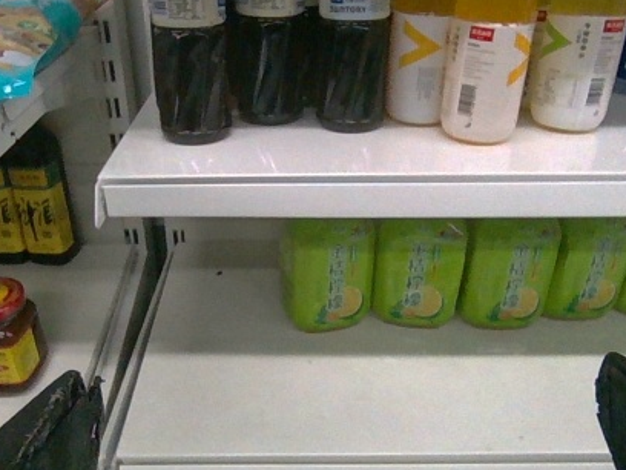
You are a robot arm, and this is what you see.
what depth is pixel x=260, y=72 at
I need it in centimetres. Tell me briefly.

Depth: 56.6 cm.

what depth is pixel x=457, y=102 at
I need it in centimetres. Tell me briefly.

Depth: 53.5 cm.

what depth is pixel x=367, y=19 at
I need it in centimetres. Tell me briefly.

Depth: 52.5 cm.

